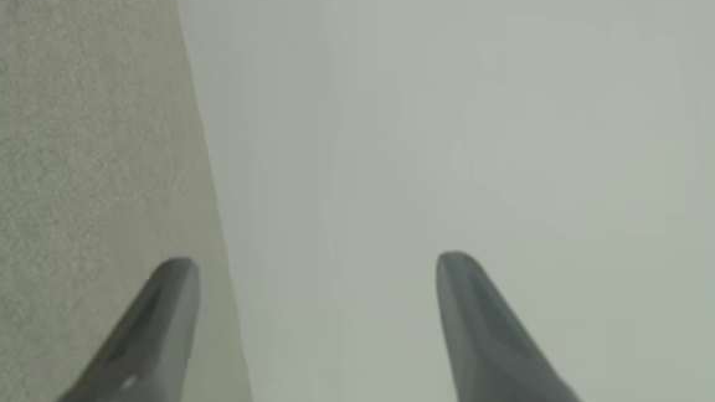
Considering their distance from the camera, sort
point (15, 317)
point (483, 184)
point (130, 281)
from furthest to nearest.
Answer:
point (483, 184)
point (130, 281)
point (15, 317)

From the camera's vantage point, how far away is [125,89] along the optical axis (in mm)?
294

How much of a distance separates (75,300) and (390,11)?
44.7 centimetres

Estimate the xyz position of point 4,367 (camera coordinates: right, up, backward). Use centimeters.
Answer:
(-11.7, -5.5, -19.6)

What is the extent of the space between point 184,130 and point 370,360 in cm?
53.3

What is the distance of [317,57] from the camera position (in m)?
0.62

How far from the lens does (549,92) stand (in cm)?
63.4

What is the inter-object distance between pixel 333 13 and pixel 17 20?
0.42 metres

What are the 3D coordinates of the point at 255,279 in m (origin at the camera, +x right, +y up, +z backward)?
(-0.128, -0.099, -0.759)

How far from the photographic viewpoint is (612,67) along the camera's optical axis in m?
0.62

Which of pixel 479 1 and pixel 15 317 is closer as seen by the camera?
pixel 15 317

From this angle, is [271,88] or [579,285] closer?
[271,88]

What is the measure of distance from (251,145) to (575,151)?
0.35m

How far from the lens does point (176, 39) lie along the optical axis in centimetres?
36.7

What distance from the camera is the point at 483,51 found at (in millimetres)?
615

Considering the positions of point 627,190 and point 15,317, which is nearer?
point 15,317

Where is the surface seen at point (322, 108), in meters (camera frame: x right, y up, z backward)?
(-0.037, 0.097, -0.646)

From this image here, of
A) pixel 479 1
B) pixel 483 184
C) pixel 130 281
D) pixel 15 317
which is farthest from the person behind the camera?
pixel 483 184

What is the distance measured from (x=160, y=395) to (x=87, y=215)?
189 millimetres

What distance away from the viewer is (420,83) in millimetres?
632

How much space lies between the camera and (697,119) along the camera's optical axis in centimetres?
64.5

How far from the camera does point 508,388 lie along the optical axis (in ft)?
0.26
